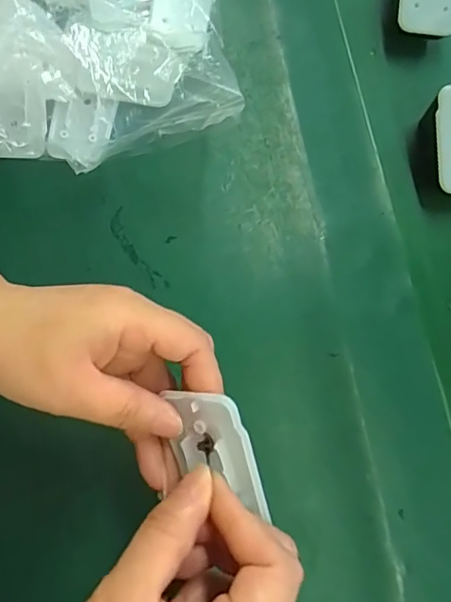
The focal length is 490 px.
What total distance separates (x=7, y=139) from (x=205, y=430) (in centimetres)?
21.8

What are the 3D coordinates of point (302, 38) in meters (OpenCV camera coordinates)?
(0.057, -0.194, 0.347)

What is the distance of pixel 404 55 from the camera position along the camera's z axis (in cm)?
36.2

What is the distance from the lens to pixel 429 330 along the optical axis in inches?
13.10

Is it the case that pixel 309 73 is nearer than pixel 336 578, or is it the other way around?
pixel 336 578

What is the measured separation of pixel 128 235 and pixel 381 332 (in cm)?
17.2

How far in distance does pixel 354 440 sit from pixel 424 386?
56 millimetres

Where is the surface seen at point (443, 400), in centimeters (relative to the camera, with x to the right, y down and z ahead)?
(13.0, 5.7, 33.0)

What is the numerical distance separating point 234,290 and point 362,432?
4.38 inches

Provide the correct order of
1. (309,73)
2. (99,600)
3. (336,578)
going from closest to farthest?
1. (99,600)
2. (336,578)
3. (309,73)

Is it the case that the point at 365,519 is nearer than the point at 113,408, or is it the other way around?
the point at 113,408

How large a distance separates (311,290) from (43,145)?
0.660ft

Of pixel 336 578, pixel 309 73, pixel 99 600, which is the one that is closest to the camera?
pixel 99 600

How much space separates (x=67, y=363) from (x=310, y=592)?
206 millimetres

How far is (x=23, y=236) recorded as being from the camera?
13.55 inches

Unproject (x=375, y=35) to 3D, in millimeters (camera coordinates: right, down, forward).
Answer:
(111, -198, 357)

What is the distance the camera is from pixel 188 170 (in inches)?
12.81

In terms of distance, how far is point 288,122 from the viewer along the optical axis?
0.34m

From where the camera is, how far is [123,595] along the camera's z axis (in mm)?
194

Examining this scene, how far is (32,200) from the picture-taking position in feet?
1.10

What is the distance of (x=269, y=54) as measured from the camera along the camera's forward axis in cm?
33.9

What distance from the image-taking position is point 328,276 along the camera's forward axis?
1.065 feet

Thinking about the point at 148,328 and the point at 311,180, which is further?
the point at 311,180
